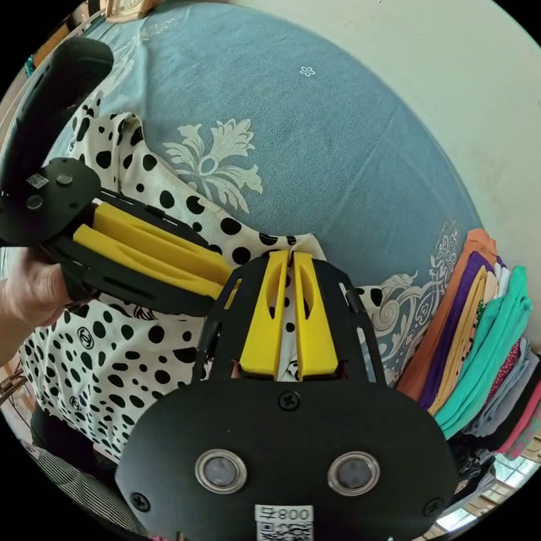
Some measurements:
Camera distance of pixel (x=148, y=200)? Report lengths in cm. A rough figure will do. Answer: ~20 centimeters
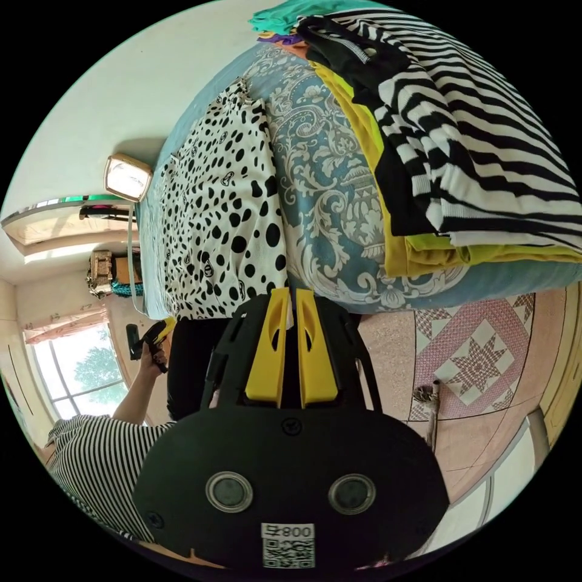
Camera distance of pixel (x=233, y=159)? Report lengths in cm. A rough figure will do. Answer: ~32 centimeters
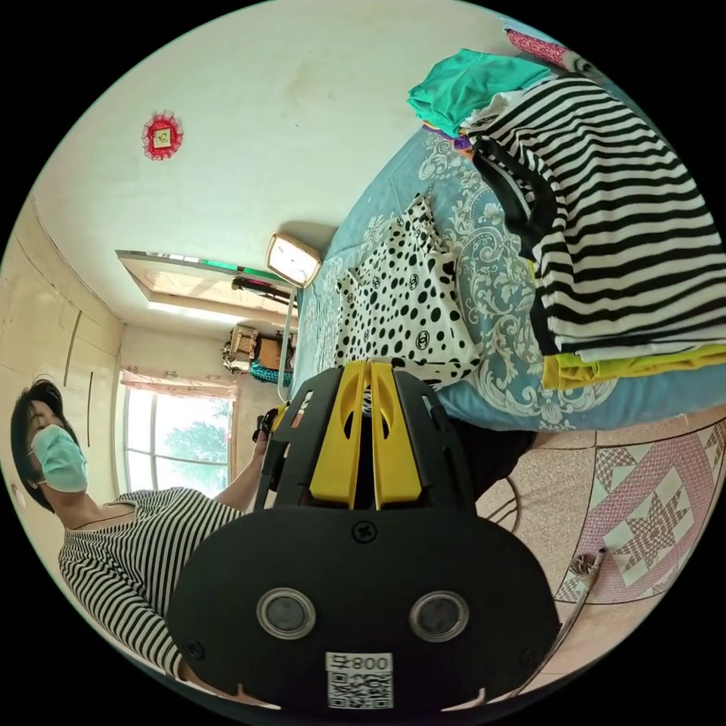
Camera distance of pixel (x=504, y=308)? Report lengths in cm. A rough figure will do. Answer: ~31 centimeters
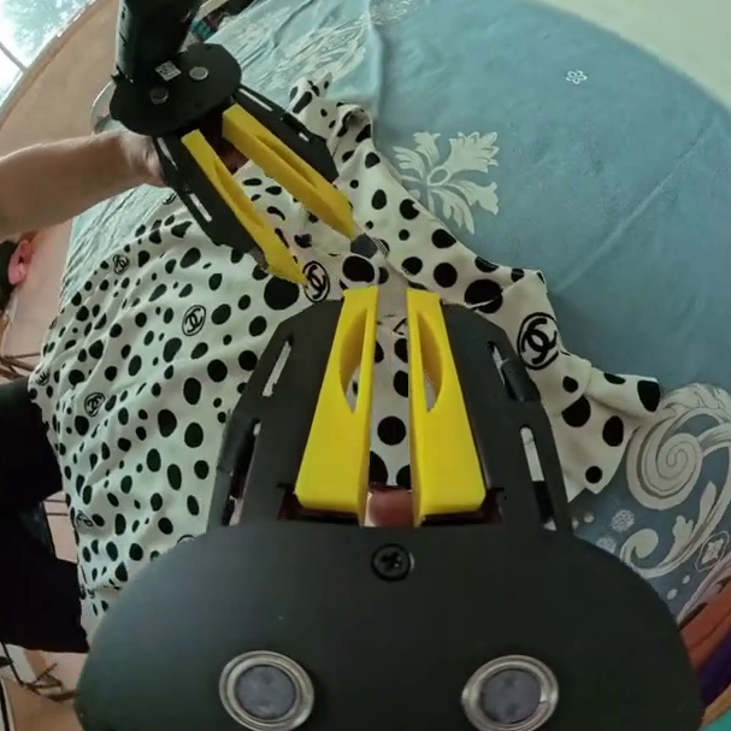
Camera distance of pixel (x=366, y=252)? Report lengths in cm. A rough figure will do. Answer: ~33 centimeters
